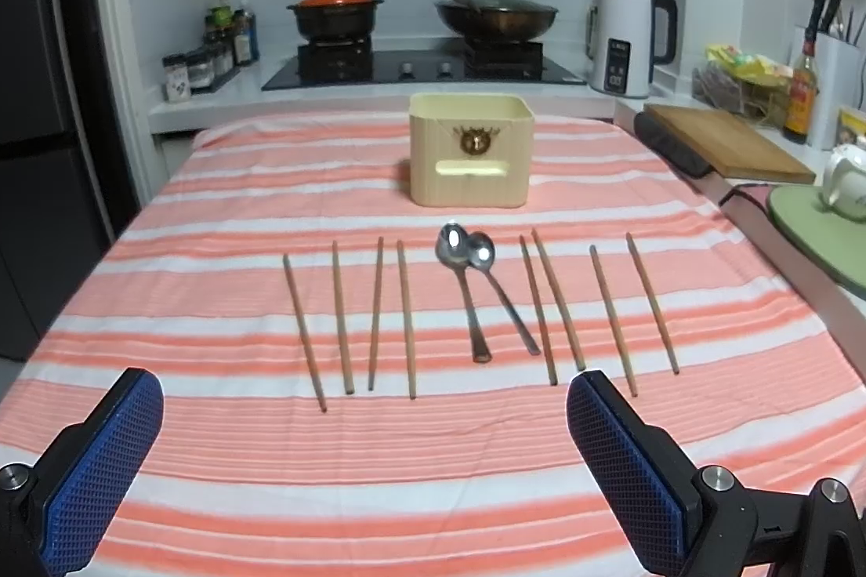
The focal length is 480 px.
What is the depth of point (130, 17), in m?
0.874
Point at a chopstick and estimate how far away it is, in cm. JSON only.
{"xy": [311, 362], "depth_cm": 40.7}
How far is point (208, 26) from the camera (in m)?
1.269
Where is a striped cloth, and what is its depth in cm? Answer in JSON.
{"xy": [442, 532], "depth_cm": 26.2}
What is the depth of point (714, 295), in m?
0.432
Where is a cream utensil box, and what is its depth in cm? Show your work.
Position in the image: (468, 143)
Opposite edges: (411, 149), (531, 151)
Span in the image = sqrt((531 - 411)^2 + (151 - 149)^2) = 120 px
True span: about 15.8 cm
Depth = focal length * true span / span in the image = 480 * 15.8 / 120 = 63.2 cm
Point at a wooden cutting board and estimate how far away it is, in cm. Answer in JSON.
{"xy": [716, 136], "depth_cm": 65.3}
